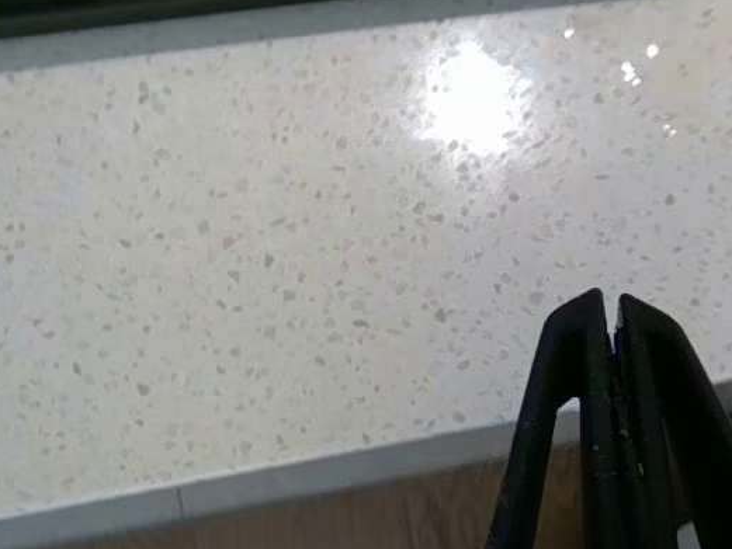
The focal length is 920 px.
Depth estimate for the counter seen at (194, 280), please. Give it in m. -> 0.315 meters
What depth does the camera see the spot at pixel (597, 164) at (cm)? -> 30.3 centimeters
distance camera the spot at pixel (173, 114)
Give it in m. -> 0.325 meters
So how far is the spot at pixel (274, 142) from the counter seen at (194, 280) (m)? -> 0.053 meters
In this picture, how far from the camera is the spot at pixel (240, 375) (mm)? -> 307 millimeters
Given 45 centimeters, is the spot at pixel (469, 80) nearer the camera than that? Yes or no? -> yes
